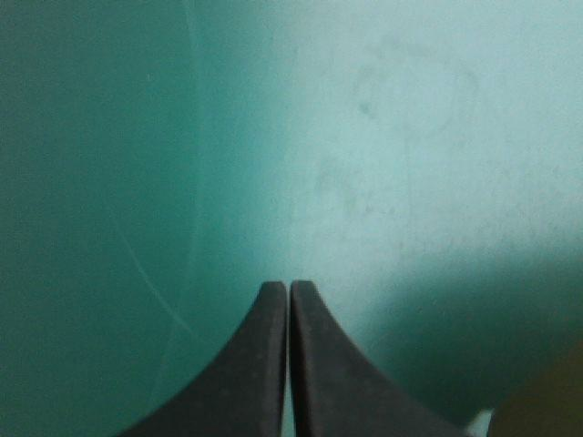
does the camera sit more than 20 cm from point x=444, y=345
Yes or no?
=> Yes
If you stretched a string from point x=76, y=259 straight to point x=334, y=347, how long would it be?
=> 27.6 cm
Point x=117, y=51 and point x=334, y=347: which one is nearer to the camera?
=> Point x=334, y=347
Tell me the distance from the viewpoint to point x=470, y=261.
=> 32.4 cm
Point x=76, y=259 is how far from the camera?
=> 31.2 cm
For this image, determine the depth of point x=393, y=372.
=> 30.6 cm
